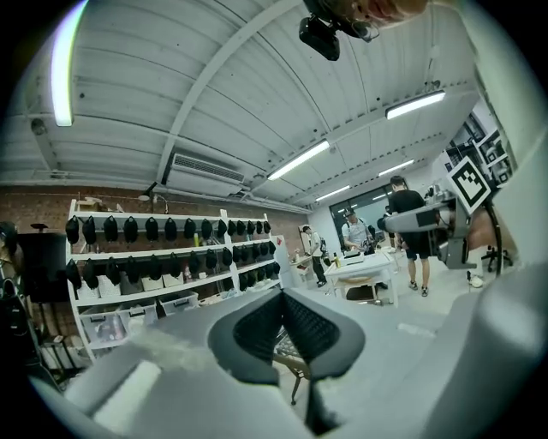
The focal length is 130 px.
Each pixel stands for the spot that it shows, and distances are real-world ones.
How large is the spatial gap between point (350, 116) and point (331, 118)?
13.64 inches

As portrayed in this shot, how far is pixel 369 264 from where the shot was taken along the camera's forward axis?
1.26 m

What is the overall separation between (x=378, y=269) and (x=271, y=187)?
3201 millimetres

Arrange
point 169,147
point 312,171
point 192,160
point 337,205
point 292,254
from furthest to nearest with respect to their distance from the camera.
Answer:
point 337,205 > point 292,254 > point 312,171 > point 192,160 > point 169,147

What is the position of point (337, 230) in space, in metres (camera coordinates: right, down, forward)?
(2.611, 0.131, 5.516)

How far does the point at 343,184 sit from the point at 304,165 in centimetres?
248.8

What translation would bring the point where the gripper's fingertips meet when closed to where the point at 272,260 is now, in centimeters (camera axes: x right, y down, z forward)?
(-14.1, 60.9, 244.4)

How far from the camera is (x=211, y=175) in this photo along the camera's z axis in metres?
1.99

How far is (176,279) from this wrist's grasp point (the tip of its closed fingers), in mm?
1765

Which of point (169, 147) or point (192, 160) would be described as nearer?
point (169, 147)

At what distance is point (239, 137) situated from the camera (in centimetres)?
167.9

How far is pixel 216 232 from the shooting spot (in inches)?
93.36

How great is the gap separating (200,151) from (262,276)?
2311mm

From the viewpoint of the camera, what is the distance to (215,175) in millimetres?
1920

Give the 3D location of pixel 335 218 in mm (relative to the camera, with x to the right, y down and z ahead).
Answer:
(2530, -411, 5604)

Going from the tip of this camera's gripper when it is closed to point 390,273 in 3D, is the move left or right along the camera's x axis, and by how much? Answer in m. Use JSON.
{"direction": "right", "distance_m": 1.166}

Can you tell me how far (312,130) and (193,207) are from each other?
2560 mm

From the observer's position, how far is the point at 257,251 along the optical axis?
2.24 meters

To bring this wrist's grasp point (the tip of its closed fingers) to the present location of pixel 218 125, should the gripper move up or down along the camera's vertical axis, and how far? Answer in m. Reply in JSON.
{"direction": "up", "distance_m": 1.403}

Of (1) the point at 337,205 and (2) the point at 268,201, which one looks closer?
(2) the point at 268,201

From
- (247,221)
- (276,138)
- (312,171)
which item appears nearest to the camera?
(276,138)

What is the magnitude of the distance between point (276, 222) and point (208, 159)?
2738mm

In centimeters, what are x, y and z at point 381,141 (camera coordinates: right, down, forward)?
(237.6, -201.2, 222.6)

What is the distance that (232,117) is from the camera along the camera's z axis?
52.16 inches

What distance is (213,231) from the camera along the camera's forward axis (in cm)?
232.4

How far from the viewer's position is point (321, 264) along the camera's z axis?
3568 mm

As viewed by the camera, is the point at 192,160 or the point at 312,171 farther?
the point at 312,171
